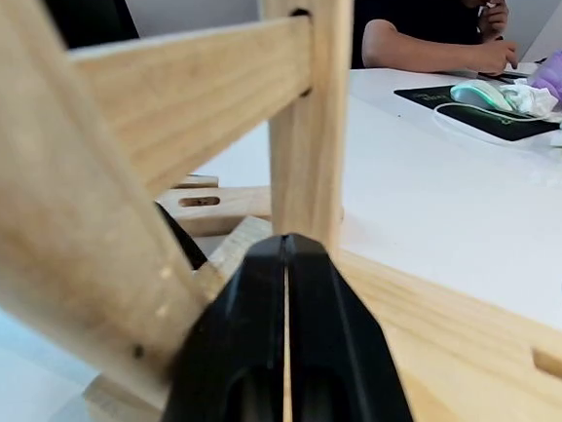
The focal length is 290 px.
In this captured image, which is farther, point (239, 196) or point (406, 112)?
point (406, 112)

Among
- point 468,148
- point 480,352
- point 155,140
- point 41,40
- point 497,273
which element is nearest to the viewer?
point 41,40

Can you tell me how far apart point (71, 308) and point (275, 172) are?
10.0 centimetres

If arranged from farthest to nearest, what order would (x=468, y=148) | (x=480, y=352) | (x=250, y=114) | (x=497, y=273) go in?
(x=468, y=148) → (x=497, y=273) → (x=480, y=352) → (x=250, y=114)

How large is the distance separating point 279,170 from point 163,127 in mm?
71

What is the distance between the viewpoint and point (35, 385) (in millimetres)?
130

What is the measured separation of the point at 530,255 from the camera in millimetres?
241

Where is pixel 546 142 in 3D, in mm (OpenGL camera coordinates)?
(418, 107, -480)

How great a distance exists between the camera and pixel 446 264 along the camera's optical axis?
0.731ft

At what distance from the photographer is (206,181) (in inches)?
9.36

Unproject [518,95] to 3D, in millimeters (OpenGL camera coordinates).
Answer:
(437, 212, -567)

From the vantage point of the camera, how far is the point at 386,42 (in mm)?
783

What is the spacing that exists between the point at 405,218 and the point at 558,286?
116 millimetres

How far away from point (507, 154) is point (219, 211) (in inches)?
16.49

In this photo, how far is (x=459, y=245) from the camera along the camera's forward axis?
243 mm

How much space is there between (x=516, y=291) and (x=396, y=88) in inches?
21.73

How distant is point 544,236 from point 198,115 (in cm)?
32.2

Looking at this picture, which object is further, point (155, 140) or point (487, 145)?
point (487, 145)

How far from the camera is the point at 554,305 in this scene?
200 millimetres

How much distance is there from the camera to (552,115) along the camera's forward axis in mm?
552

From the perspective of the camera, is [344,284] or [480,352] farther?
[480,352]

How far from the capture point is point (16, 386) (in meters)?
0.129

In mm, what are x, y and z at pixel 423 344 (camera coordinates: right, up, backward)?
(69, -65, -142)
